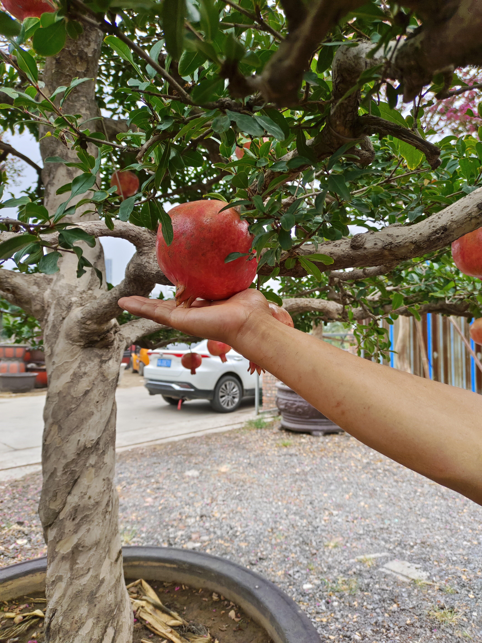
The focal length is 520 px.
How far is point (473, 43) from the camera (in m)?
0.962
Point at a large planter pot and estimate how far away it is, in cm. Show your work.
Location: (301, 414)
Edges: (276, 395), (340, 432)
Size in pixels = √((340 − 276)² + (432 − 395)²) = 74 px
Actual size ≈ 70.0 cm
Depth = focal length × actual size ÷ size in pixels = 520 × 70.0 ÷ 74 = 491.9 cm
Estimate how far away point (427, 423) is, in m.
1.215
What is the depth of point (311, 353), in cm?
127.4
